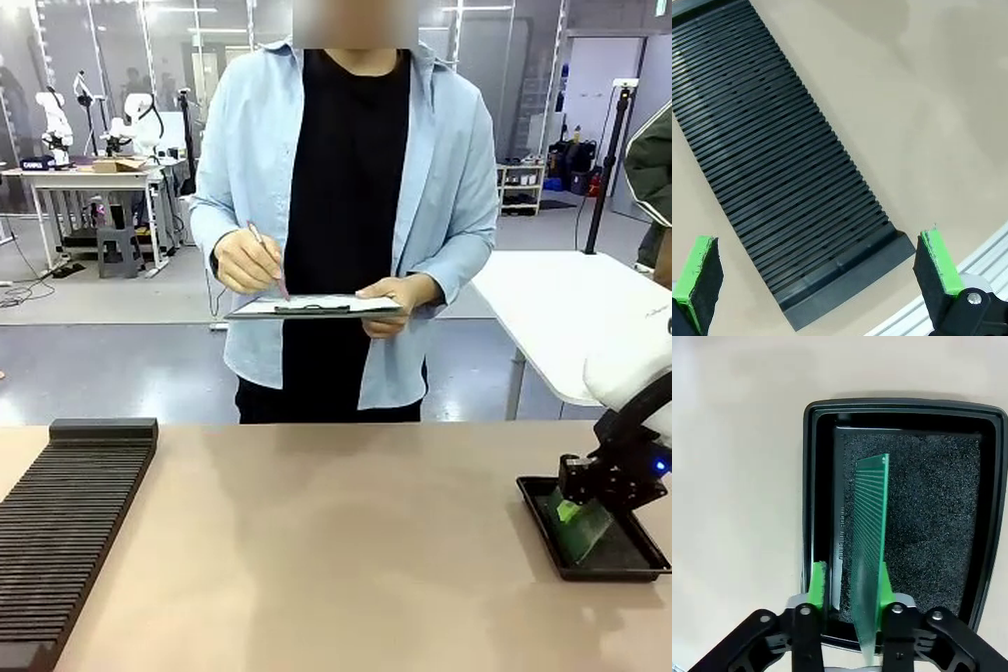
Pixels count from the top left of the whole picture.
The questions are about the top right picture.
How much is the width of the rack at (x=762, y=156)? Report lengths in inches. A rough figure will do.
approximately 7 in
